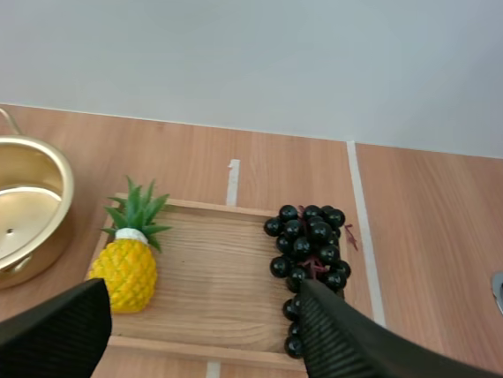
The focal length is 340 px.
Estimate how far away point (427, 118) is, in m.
0.46
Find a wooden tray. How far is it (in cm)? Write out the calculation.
Location: (214, 308)
Edges: (206, 358), (225, 206)
Span in pixels = sqrt((225 - 206)^2 + (358 - 206)^2) = 153 px
Real span: about 15.9 cm
Depth = focal length * real span / span in pixels = 340 * 15.9 / 153 = 35.3 cm
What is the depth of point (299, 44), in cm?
38.7
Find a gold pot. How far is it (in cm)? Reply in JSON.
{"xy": [16, 182], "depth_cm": 38.5}
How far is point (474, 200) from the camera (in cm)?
45.2
